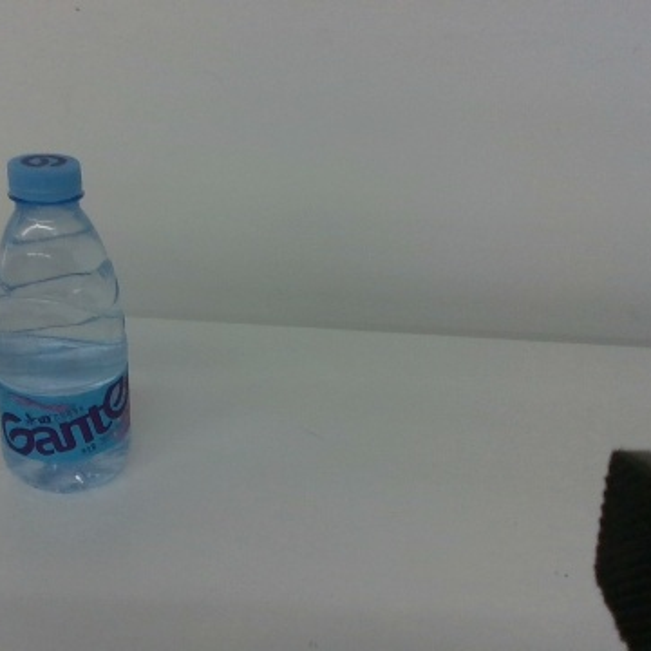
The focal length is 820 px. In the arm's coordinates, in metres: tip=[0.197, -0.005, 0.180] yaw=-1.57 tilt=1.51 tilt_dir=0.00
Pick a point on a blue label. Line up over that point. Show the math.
Blue label: pixel (60, 427)
Going straight down, the gripper lands: below the picture
Gap right in the picture ≈ -0.094 m
Gap up in the picture ≈ 0.257 m
Picture right, in the arm's axes = (cos(yaw), sin(yaw)) = (cos(-1.57), sin(-1.57)) = (0.001, -1.000)
Picture up, in the arm's axes = (-sin(yaw), cos(yaw)) = (1.000, 0.001)
Move = gap right × picture right + gap up × picture up = -0.094 × (0.001, -1.000) + 0.257 × (1.000, 0.001) = (0.257, 0.094) m
Goal = tip + move = (0.197, -0.005) + (0.257, 0.094) = (0.454, 0.089) m
Length of the move = √(0.257² + 0.094²) = 0.274 m
Lined up before the move (within 0.02 m)? 0.274 ≥ 0.02, so no
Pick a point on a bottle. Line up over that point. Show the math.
Bottle: pixel (55, 310)
Going straight down, the gripper lands: below the picture
Gap right in the picture ≈ -0.097 m
Gap up in the picture ≈ 0.262 m
Picture right, in the arm's axes = (cos(yaw), sin(yaw)) = (cos(-1.57), sin(-1.57)) = (0.001, -1.000)
Picture up, in the arm's axes = (-sin(yaw), cos(yaw)) = (1.000, 0.001)
Move = gap right × picture right + gap up × picture up = -0.097 × (0.001, -1.000) + 0.262 × (1.000, 0.001) = (0.262, 0.097) m
Goal = tip + move = (0.197, -0.005) + (0.262, 0.097) = (0.459, 0.092) m
Length of the move = √(0.262² + 0.097²) = 0.279 m
Lined up before the move (within 0.02 m)? 0.279 ≥ 0.02, so no
